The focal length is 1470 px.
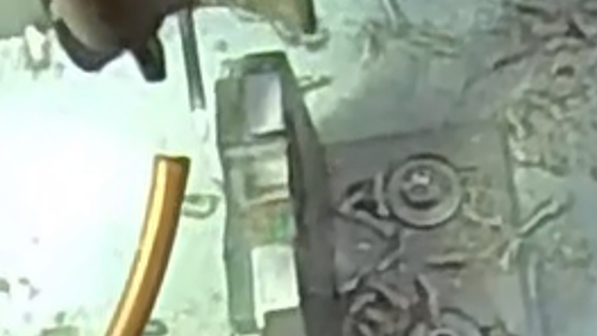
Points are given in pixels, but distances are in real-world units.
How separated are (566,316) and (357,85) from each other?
5.6 cm

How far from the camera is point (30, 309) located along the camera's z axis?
0.832 feet

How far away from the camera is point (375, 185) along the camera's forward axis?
0.811 feet

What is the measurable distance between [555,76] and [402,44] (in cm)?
2.8

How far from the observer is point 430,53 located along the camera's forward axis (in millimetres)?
260

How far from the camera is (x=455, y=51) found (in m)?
0.260

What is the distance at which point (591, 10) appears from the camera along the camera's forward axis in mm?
257

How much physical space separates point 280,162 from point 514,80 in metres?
0.060

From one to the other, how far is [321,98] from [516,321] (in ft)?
0.177

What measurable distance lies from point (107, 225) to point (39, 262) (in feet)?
0.044

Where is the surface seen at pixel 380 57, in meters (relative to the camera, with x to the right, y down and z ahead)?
(0.014, -0.019, 0.262)

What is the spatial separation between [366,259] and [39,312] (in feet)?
0.188

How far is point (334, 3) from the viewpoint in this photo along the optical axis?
0.877ft

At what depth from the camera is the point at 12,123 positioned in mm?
267

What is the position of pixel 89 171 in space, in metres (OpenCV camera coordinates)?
(-0.037, 0.001, 0.262)

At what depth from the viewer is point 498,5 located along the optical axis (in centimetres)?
26.1

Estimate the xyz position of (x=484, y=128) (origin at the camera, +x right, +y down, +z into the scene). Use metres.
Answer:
(0.032, -0.007, 0.251)

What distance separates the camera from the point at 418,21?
0.863 feet
